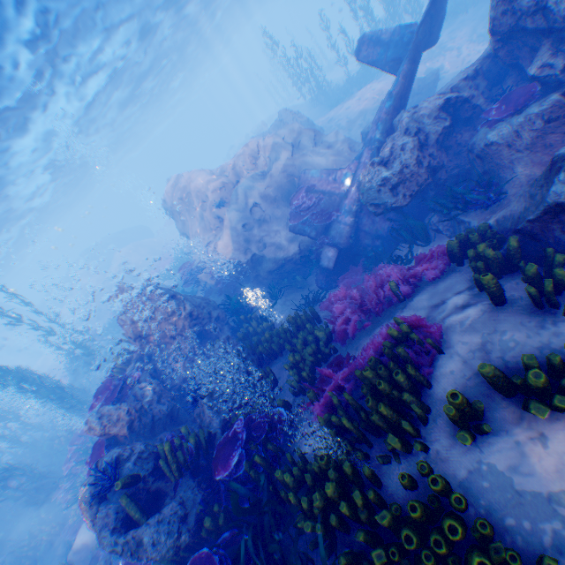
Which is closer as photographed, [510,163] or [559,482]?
[559,482]

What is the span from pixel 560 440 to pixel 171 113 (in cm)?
6996

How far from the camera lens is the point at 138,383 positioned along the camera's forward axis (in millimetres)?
8445

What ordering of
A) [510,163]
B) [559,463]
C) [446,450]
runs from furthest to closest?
[510,163]
[446,450]
[559,463]

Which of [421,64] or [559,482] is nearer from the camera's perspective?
[559,482]

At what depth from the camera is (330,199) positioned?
1084cm

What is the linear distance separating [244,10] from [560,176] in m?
50.8

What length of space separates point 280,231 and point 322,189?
263cm

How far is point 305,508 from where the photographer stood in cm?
370

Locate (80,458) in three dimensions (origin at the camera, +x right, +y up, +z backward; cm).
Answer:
(-872, -762, -1222)

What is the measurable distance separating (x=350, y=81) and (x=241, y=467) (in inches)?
1173

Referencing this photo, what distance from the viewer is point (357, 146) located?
13.6 metres

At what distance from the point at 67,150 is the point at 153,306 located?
2439 cm

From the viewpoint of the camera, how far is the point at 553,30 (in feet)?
18.2

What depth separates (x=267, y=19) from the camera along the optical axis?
66.3 metres

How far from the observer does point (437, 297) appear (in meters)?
5.44

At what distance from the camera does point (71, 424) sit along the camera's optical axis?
1620cm

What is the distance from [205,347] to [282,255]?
492cm

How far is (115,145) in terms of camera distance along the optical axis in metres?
38.2

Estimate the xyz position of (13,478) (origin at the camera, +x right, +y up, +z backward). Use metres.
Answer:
(-13.74, -9.99, -14.44)

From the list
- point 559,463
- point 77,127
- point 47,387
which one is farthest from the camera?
point 77,127

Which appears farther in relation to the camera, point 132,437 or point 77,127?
point 77,127

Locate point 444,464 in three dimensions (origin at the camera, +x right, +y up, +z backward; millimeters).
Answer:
(2007, -2259, -3500)
